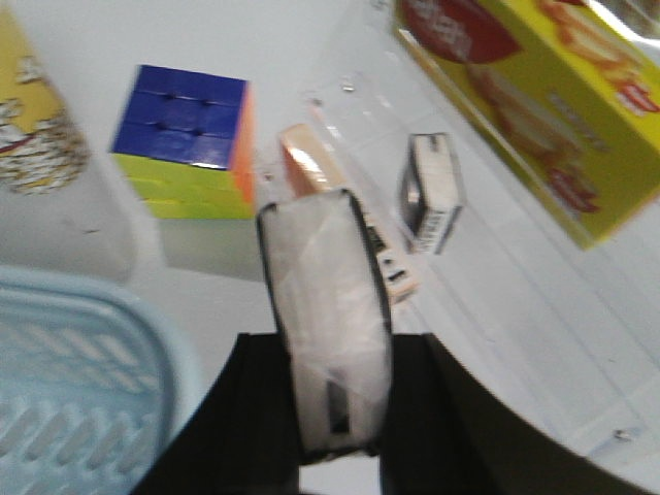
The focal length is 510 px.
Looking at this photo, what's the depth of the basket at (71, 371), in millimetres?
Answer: approximately 329 millimetres
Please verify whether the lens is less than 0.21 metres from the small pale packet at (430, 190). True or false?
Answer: false
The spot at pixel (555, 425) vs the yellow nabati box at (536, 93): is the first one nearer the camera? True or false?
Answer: false
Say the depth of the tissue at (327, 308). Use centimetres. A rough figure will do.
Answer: approximately 9 centimetres
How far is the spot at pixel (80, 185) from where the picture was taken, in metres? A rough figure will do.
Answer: approximately 0.46 metres
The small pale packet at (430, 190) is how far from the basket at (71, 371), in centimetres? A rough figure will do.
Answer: approximately 26 centimetres
